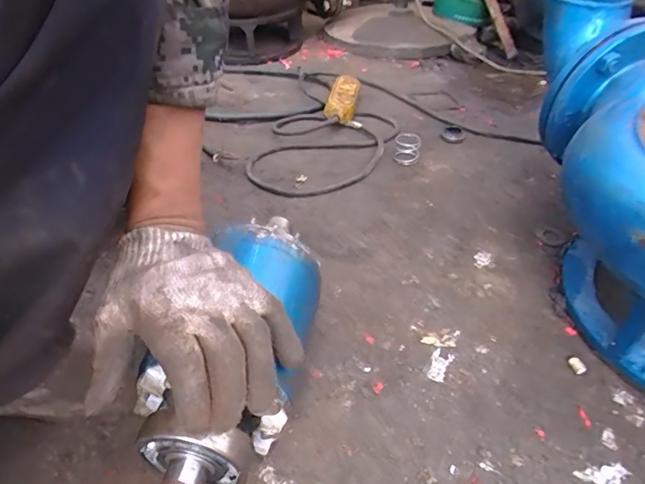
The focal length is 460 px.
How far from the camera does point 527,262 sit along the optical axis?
1.995 feet

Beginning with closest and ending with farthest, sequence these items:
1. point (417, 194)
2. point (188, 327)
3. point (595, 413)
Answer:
1. point (188, 327)
2. point (595, 413)
3. point (417, 194)

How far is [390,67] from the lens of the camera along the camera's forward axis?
1204 millimetres

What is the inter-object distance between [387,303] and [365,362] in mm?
87

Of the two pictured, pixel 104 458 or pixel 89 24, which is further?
pixel 104 458

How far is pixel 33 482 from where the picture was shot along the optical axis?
15.93 inches

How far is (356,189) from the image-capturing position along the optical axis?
758 millimetres

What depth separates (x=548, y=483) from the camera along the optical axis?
0.403 m

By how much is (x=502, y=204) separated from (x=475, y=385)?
1.093 feet

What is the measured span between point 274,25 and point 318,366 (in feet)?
3.898

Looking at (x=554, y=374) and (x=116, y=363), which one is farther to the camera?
(x=554, y=374)

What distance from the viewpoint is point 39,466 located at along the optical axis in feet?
1.361

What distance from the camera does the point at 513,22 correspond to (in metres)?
1.339

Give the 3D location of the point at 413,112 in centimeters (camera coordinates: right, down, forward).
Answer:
(19.1, -27.3, 97.2)

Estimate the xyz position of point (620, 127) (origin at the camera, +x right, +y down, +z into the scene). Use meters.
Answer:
(0.307, -0.118, 0.474)

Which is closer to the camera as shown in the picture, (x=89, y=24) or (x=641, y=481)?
(x=89, y=24)

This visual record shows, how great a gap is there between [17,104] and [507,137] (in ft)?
2.641

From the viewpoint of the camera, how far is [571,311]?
0.534m

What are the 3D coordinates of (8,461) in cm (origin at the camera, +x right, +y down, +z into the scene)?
(-28.5, 19.9, 41.8)

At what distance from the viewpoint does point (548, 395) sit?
46.5 centimetres

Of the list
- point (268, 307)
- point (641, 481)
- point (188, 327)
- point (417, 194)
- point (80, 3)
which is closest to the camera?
point (80, 3)

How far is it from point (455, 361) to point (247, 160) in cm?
49.8
